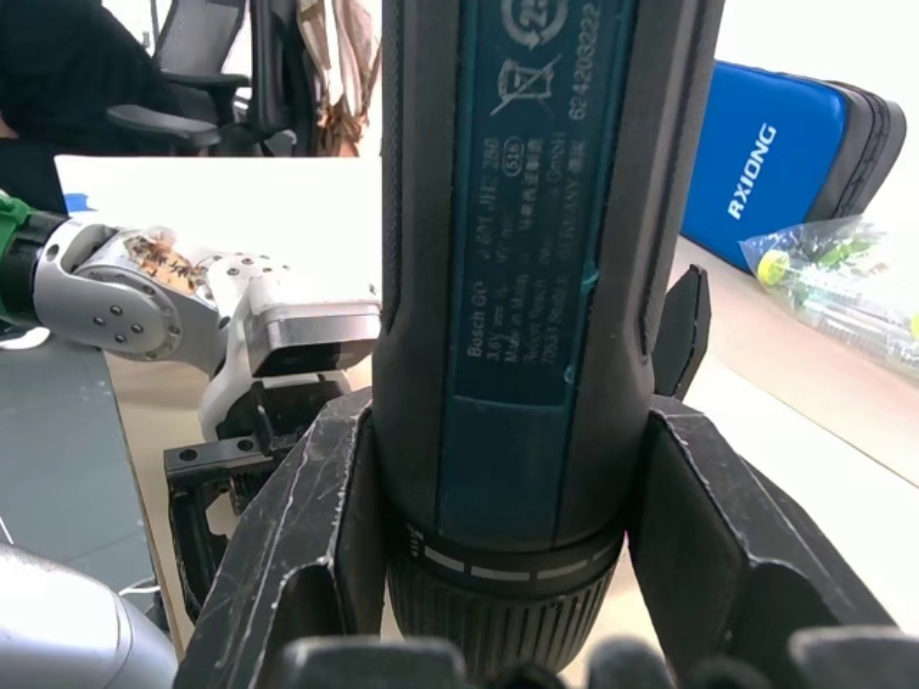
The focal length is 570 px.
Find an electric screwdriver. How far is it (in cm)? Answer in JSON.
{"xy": [543, 118], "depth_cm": 5.6}
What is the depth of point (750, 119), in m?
0.598
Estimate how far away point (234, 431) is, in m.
0.220
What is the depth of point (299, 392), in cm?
22.0
